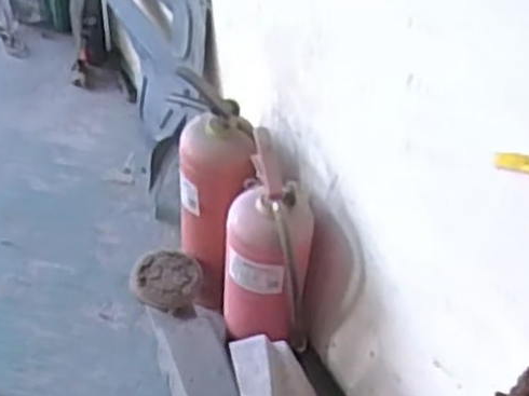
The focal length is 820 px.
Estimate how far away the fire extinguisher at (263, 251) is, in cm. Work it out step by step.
Endpoints: (262, 127), (246, 339)
True size: about 33.3 cm
Size in pixels = sqrt((262 - 246)^2 + (339 - 127)^2) = 213 px
Distance = focal length * true size / size in pixels = 820 * 33.3 / 213 = 128.2 cm
